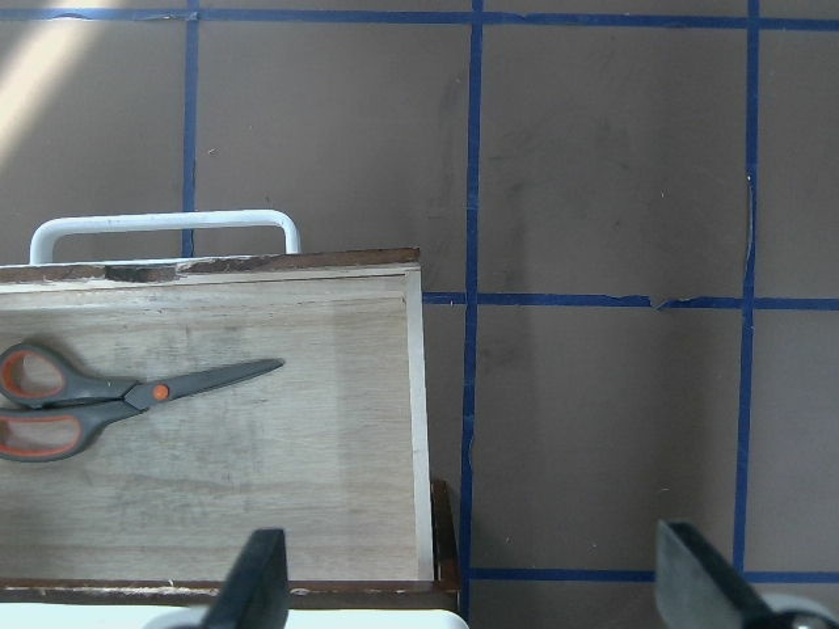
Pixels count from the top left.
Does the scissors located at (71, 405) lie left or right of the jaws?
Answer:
Left
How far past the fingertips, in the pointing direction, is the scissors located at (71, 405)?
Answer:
23.3 centimetres
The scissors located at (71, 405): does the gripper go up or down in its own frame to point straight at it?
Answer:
Down
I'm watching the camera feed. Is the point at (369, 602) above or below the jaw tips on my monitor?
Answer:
Below
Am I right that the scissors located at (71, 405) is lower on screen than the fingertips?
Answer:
No
